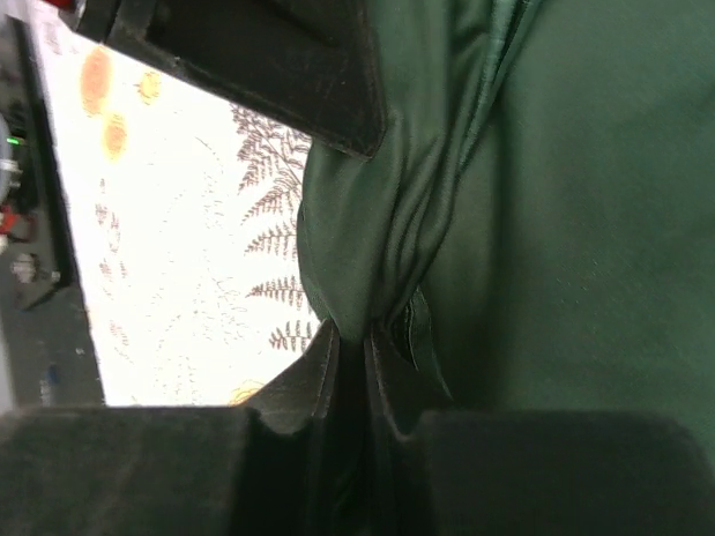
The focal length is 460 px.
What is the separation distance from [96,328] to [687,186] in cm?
27.9

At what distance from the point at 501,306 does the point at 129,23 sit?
0.353 ft

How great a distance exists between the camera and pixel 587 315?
11.7 centimetres

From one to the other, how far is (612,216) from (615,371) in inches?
1.54

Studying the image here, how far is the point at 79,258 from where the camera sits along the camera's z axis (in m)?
0.270

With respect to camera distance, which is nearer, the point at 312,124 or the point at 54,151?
the point at 312,124

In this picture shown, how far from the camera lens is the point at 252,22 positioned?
97 millimetres

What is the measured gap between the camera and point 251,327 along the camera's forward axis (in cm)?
19.0

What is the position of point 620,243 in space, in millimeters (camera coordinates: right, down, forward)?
(66, -6, 113)

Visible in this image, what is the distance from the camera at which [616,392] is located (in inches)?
4.42

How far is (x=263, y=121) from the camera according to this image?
0.606 feet

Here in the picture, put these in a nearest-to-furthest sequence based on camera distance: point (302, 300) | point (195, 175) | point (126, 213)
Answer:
point (302, 300) → point (195, 175) → point (126, 213)

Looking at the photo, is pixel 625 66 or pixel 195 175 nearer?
pixel 625 66

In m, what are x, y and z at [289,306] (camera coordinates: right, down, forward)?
(-0.027, 0.015, 0.178)

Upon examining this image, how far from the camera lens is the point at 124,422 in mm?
33

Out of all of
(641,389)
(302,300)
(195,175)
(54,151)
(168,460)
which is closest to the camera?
(168,460)

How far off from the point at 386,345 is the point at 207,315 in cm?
11.6

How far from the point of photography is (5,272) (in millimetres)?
320

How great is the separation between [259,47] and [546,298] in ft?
0.310

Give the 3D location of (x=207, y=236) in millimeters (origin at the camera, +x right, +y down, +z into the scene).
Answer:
(-68, -14, 205)

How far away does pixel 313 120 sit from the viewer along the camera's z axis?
0.115 m

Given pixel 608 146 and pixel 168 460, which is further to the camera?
pixel 608 146

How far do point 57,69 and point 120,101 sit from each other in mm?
80
